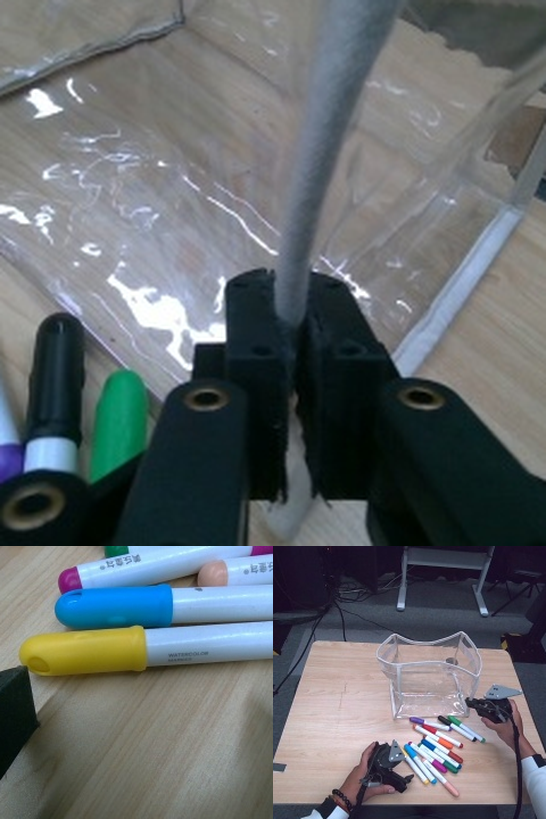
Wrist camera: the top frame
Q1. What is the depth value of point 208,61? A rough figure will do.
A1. Around 32 cm.

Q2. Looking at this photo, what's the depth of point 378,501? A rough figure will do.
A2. Around 7 cm.

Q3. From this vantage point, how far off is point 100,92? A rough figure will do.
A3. Around 28 cm.

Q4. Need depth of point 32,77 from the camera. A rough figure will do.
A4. Around 28 cm.

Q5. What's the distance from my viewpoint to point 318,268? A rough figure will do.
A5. Around 23 cm.

